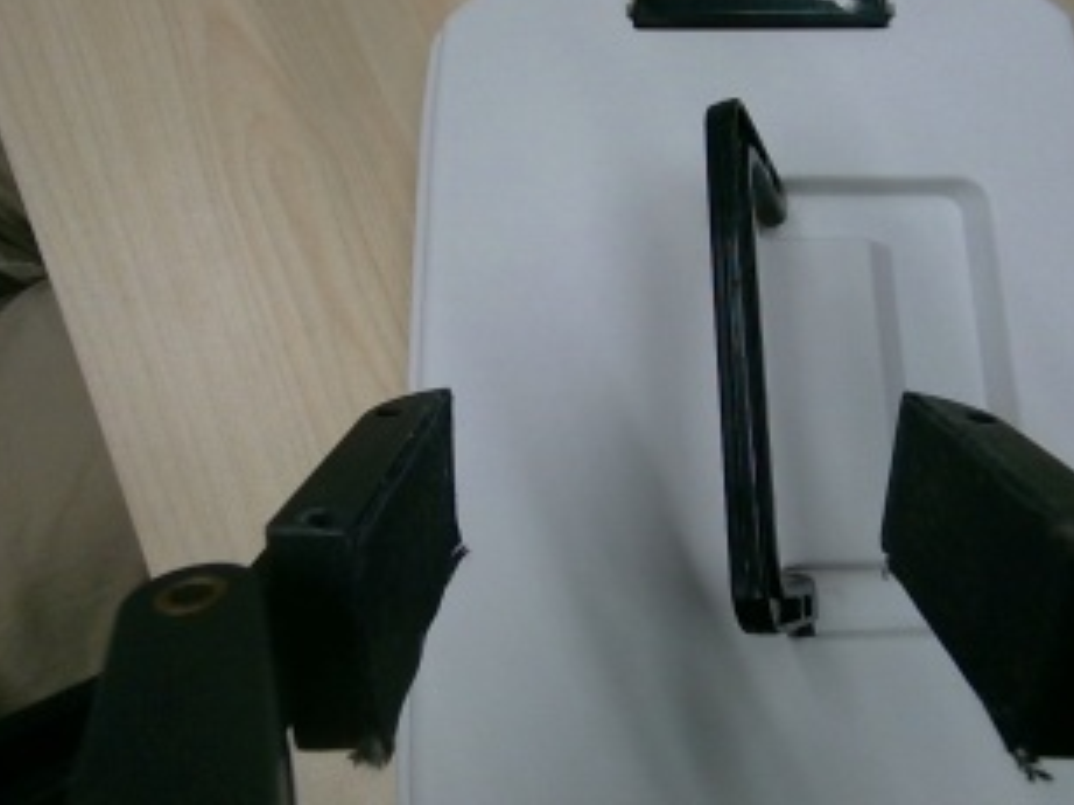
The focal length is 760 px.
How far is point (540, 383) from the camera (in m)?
0.187
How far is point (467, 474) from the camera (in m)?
0.183
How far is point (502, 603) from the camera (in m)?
0.176
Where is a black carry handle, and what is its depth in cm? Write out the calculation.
Position in the image: (771, 589)
Edges: (737, 102), (775, 630)
Apparent span = √((775 - 737)² + (630 - 102)²) = 529 px
Real span ≈ 10.3 cm
Depth = focal length × real span / apparent span = 760 × 10.3 / 529 = 14.8 cm
